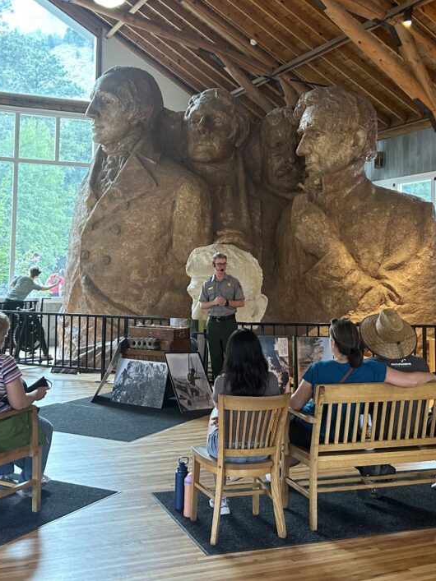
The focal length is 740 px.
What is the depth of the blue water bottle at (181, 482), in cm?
397.7
